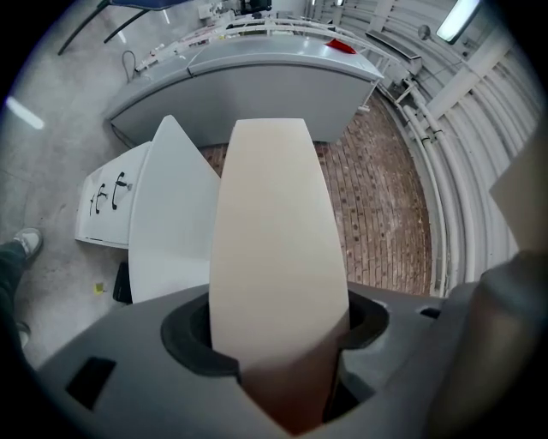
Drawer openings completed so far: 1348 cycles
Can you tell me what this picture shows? It is a wide, fisheye view of an indoor workspace with a pale panel rising from a grey gripper, grey and white furniture, and a patch of brick-patterned floor.
How far from the camera would you say the table seen at <170, 224> is, in cm? Digits only. 29.2
Out of point <189, 109> and point <277, 276>, which is closer in? point <277, 276>
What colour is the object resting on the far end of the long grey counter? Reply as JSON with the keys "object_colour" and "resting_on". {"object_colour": "red", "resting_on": "long grey counter"}
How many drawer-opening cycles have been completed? 1348 cycles
I'm trying to figure out if point <379, 242> or point <302, 259> is closer to the camera. Which? point <302, 259>
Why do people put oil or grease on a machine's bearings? It reduces friction and wear so the parts turn smoothly.
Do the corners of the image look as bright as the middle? No, the corners fade to black.
13 cm — is the board seen at <275, 240> closer than that to the camera? Yes or no? Yes
